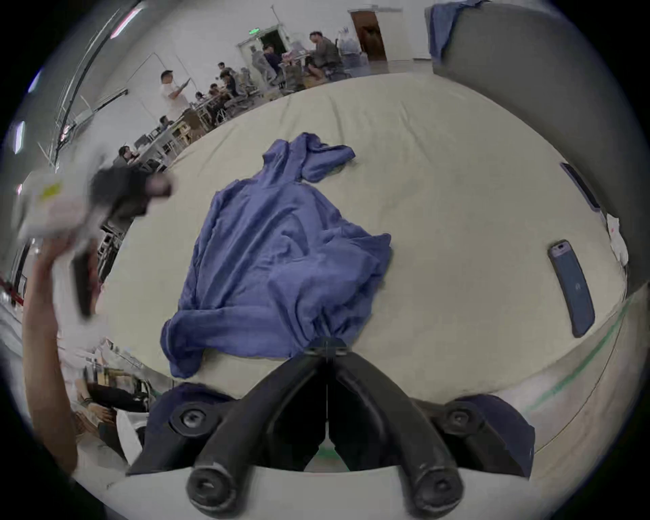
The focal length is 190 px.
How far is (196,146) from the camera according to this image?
936 millimetres

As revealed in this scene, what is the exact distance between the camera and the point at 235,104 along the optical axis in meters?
3.236

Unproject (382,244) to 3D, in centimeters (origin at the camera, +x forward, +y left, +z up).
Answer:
(23.9, -7.4, 2.0)

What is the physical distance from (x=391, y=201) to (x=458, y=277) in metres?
0.152

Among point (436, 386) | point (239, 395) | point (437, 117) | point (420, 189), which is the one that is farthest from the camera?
point (437, 117)

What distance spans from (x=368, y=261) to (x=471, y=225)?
0.556 feet

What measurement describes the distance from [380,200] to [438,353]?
0.763 feet

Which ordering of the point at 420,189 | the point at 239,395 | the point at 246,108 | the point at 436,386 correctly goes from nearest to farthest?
the point at 436,386 < the point at 239,395 < the point at 420,189 < the point at 246,108

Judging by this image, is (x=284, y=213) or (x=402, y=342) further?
(x=284, y=213)

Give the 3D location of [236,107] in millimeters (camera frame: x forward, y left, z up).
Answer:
(3334, 2112, 3658)

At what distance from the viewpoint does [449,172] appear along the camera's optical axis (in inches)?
11.05

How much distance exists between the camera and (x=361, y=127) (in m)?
0.426

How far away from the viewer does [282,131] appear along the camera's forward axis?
1.779 ft

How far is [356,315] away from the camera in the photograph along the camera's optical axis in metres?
0.215

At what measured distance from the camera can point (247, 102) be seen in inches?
133.23

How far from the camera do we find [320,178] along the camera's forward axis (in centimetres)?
35.3

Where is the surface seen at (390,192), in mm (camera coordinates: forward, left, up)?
(293, -107, 111)

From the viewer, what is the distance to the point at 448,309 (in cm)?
19.0

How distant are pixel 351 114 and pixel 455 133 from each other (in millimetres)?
315

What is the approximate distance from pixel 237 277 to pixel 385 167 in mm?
325

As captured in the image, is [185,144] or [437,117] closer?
[437,117]

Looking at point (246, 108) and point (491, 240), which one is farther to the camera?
point (246, 108)
